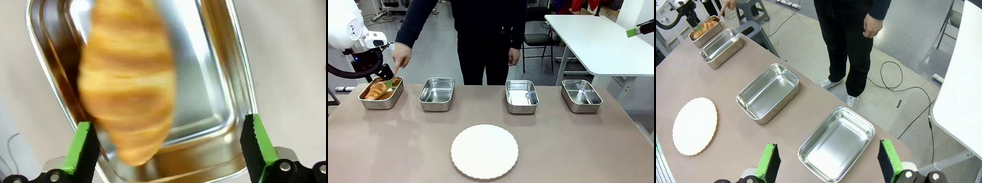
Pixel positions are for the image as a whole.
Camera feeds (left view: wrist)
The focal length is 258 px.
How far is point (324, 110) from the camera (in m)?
0.222
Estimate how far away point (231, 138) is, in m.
0.217
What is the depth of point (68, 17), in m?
0.201
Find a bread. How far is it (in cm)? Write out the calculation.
Pixel: (127, 75)
Opposite edges: (78, 70), (174, 70)
Size in pixels = 174 − 78 = 96 px
Physical size ≈ 6.3 cm
Depth = focal length × physical size / size in pixels = 258 × 6.3 / 96 = 16.9 cm
